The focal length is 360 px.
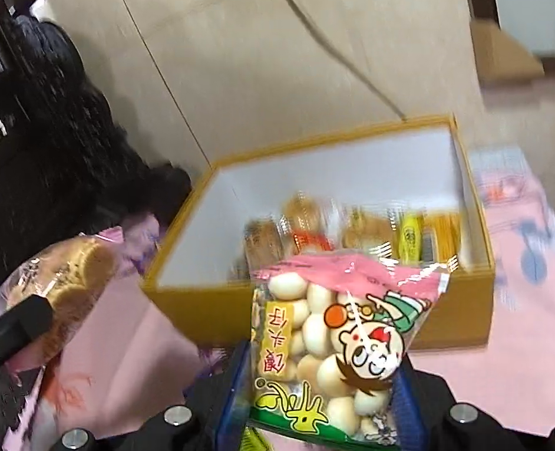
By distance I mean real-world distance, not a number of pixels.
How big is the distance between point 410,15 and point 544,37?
0.180m

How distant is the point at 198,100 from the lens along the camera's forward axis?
573 mm

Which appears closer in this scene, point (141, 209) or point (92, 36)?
point (92, 36)

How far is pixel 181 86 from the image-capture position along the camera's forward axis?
0.561 m

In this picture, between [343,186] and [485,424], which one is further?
[343,186]

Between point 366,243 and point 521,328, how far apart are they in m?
0.176

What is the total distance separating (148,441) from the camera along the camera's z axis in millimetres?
66

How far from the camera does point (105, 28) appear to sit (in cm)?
50.3

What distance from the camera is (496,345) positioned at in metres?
0.279

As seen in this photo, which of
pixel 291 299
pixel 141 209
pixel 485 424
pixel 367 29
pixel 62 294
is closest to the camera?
pixel 485 424

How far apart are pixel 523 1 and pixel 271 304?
0.460m

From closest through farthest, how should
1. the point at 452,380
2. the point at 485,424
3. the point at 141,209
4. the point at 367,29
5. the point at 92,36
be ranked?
1. the point at 485,424
2. the point at 452,380
3. the point at 367,29
4. the point at 92,36
5. the point at 141,209

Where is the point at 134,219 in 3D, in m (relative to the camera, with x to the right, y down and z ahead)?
(-0.306, -0.016, 0.731)

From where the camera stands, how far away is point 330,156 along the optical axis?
1.479 ft

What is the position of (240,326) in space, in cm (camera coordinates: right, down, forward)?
(-3.8, 9.7, 34.3)

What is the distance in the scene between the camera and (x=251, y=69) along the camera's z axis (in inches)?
20.27

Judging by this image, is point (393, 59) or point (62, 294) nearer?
point (62, 294)

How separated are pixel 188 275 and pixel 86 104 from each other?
35.4cm

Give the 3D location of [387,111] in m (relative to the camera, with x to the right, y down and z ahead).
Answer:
(0.161, -0.173, 0.507)

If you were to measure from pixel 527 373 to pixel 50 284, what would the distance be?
362 millimetres

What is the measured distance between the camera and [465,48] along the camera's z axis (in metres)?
0.403

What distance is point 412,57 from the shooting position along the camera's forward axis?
43.9 cm

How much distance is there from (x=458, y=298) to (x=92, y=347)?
1.724ft
